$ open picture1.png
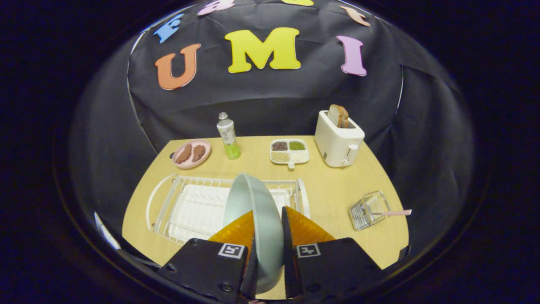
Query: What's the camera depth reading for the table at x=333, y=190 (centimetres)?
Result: About 41.7 cm.
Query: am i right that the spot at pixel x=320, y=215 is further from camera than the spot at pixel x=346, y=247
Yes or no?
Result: Yes
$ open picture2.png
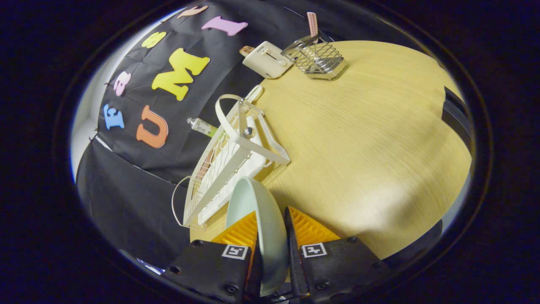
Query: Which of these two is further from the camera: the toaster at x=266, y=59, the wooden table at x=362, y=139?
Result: Looks like the toaster.
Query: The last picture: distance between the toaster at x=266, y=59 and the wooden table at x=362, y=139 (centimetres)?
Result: About 45.0 cm apart.
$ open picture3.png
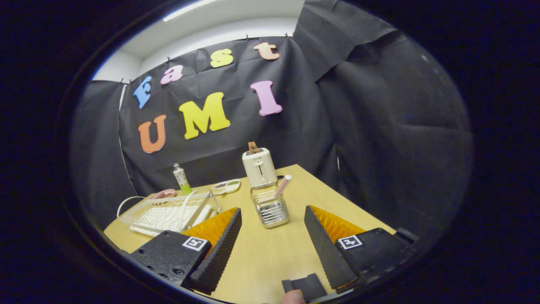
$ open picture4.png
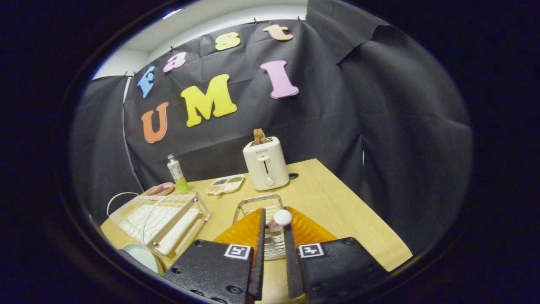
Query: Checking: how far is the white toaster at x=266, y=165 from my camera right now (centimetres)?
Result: 40.3 cm, roughly.
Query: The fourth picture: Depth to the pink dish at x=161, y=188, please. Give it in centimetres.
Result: 57.6 cm, roughly.
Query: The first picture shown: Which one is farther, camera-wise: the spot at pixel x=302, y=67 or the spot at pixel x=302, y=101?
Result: My answer is the spot at pixel x=302, y=101.
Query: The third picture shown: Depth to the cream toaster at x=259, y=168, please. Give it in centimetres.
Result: Around 55.2 cm.
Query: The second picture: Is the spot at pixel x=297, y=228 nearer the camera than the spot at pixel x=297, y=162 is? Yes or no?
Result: Yes
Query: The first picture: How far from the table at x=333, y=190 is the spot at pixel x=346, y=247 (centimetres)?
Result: About 40.4 cm, straight-line.
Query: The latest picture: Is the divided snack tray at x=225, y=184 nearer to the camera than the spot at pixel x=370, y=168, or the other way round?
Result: The divided snack tray at x=225, y=184 is nearer.
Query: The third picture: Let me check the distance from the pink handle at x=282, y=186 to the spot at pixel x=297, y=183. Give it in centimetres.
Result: Approximately 28.2 cm.
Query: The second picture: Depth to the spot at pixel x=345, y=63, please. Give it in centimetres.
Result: Around 16.3 cm.
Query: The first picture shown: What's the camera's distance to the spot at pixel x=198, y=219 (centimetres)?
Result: Roughly 32.0 cm.
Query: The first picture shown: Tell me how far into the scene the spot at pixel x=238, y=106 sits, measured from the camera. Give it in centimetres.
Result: Roughly 64.0 cm from the viewpoint.
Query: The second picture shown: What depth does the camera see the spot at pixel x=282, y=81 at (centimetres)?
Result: About 39.5 cm from the camera.
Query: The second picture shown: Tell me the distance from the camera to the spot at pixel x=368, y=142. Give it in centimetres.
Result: I'd say 10.9 cm.
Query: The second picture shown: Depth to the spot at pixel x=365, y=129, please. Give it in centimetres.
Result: Somewhere near 11.7 cm.
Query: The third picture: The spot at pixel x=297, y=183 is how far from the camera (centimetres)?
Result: Approximately 52.9 cm.
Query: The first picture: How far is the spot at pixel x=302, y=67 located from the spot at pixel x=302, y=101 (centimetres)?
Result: Straight line: 21.1 cm.
